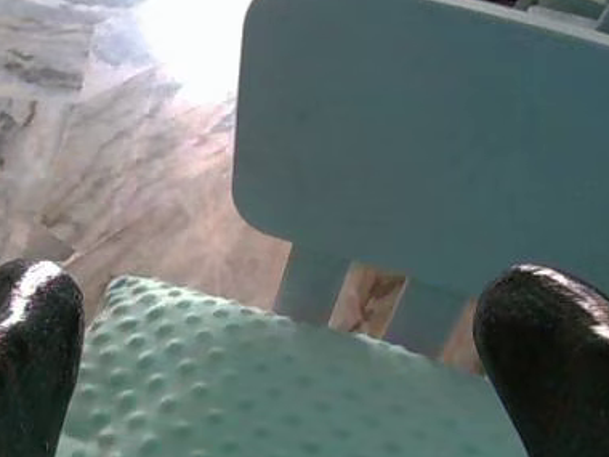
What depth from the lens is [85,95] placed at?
1.312 metres

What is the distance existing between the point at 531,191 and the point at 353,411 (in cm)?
18.6

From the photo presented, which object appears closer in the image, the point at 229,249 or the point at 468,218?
the point at 468,218

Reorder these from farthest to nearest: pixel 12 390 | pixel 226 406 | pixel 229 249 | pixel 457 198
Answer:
pixel 229 249 > pixel 457 198 > pixel 226 406 > pixel 12 390

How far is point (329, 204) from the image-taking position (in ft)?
1.558

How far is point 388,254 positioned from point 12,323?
1.386ft

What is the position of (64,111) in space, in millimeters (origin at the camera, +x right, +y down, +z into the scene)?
(-470, -230, 1263)

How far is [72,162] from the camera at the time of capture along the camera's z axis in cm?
116.9

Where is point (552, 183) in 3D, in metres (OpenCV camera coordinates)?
(0.159, -0.028, 0.441)

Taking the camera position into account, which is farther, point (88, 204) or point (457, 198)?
point (88, 204)

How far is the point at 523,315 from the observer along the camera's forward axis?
0.095 m

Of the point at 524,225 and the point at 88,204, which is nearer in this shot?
the point at 524,225

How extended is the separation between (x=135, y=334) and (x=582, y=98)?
31.7 centimetres

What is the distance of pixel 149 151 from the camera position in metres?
1.232

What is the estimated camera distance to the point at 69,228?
3.481 ft

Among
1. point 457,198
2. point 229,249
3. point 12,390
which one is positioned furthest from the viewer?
point 229,249

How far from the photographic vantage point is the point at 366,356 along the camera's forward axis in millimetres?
444

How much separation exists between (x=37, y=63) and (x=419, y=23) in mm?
1160

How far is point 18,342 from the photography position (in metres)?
0.074

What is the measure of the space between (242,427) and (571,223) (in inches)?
10.03

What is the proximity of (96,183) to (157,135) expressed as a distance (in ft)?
0.587

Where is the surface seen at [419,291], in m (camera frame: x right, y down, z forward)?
(0.087, 0.048, 0.507)

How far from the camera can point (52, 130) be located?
3.995 ft
